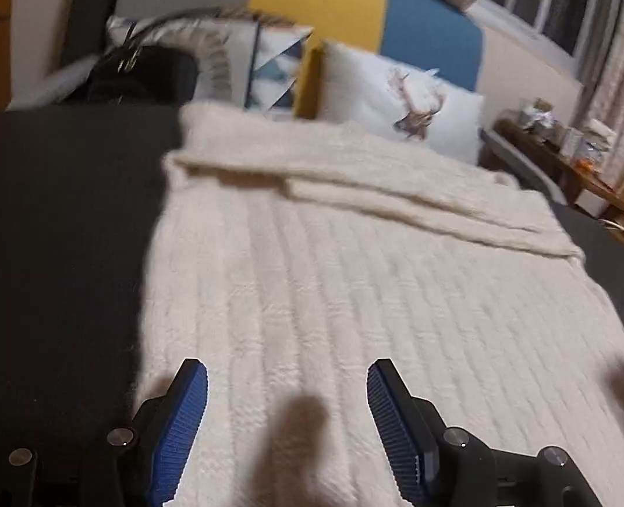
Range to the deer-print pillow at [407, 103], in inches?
33.7 in

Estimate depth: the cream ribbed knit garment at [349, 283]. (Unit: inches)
7.7 in

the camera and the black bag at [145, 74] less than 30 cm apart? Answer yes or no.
no

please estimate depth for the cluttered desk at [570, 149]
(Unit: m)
1.137 m

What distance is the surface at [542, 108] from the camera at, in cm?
126.8 cm

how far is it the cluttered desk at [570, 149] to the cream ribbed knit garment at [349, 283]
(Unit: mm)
1474 mm

